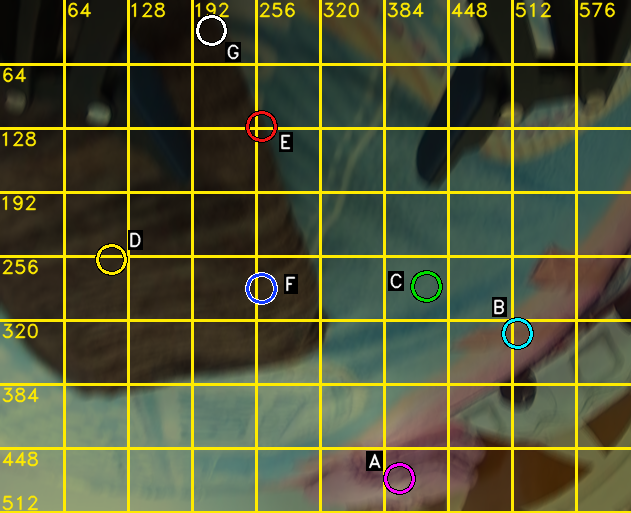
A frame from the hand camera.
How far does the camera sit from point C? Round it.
About 24 centimeters
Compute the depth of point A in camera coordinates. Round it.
About 75 centimeters
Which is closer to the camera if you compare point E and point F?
Point E
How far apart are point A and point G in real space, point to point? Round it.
About 101 centimeters
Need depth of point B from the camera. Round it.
About 36 centimeters
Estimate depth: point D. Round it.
About 13 centimeters
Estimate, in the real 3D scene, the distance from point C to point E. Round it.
About 18 centimeters
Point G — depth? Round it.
About 9 centimeters
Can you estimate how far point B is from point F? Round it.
About 36 centimeters
